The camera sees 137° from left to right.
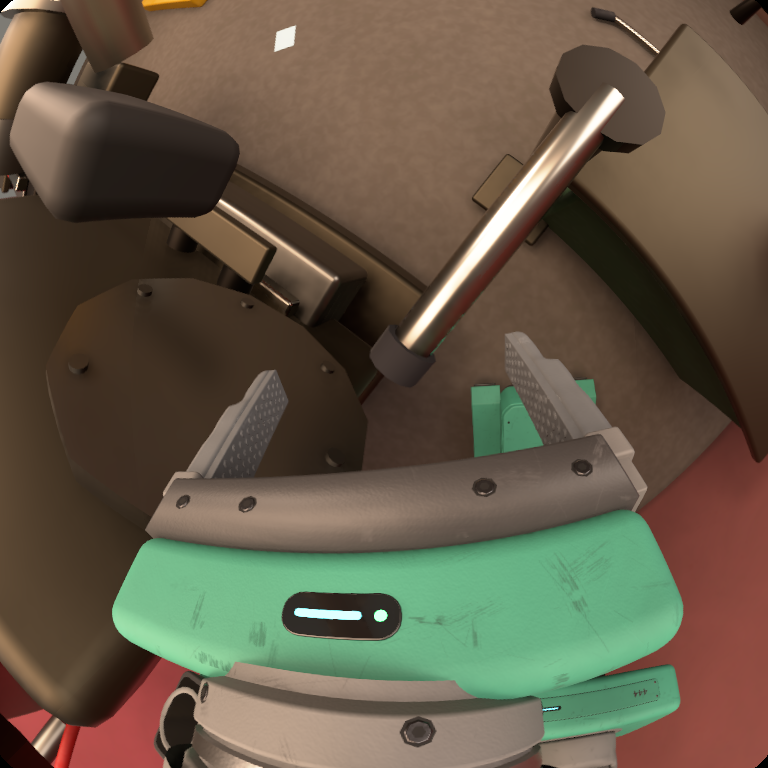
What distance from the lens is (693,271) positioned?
397 millimetres

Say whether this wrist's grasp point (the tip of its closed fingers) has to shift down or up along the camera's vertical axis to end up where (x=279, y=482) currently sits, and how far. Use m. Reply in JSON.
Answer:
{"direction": "down", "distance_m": 0.030}

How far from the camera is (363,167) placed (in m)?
0.994

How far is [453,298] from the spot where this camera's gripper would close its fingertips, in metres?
0.200

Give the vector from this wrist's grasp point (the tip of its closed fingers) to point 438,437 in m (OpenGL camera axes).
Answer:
(0.227, -0.233, -1.179)

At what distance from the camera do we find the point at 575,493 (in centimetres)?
5.0

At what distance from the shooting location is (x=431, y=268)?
1084mm

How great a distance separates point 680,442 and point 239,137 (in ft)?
7.970

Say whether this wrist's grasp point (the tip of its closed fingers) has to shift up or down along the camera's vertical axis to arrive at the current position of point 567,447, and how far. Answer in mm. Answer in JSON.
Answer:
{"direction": "down", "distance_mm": 21}

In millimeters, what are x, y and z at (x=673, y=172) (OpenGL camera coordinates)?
(554, 404, -337)

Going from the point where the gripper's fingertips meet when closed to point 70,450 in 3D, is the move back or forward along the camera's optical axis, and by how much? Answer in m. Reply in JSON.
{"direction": "forward", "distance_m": 0.021}

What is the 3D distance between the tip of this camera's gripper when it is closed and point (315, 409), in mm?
284

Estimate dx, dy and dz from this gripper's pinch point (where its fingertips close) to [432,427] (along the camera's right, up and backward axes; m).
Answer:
(0.199, -0.188, -1.169)

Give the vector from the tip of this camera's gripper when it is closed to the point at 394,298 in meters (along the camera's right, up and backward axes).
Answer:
(0.030, 0.260, -0.828)

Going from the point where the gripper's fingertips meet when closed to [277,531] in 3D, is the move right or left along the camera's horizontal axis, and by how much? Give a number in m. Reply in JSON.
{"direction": "left", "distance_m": 0.024}

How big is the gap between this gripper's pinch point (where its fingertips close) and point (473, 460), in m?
0.093

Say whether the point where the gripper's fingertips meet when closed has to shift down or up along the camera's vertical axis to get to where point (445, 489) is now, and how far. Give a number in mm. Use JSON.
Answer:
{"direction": "down", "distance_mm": 27}

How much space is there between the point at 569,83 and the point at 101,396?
57.8 centimetres

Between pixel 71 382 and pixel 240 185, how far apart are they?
1062 millimetres

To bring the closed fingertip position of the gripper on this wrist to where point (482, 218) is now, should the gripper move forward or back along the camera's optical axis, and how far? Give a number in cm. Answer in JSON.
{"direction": "forward", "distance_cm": 14.4}
